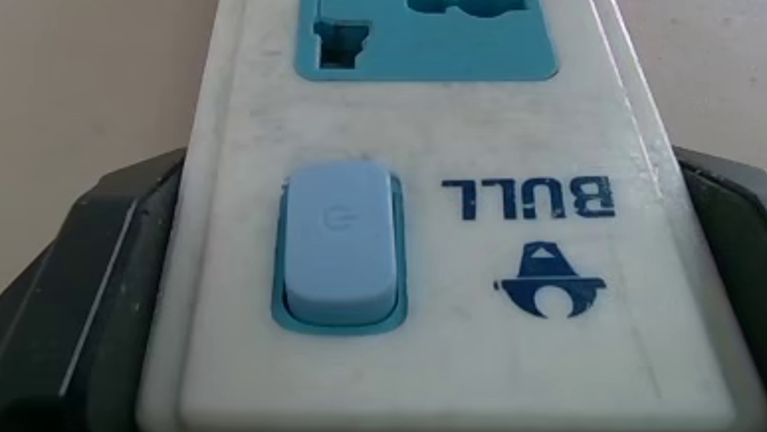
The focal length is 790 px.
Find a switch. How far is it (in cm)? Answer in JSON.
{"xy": [341, 262], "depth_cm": 7.4}
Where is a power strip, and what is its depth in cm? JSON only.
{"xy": [448, 325], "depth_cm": 7.2}
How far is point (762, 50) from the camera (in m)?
0.15
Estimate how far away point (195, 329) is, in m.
0.07
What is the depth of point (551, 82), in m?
0.10
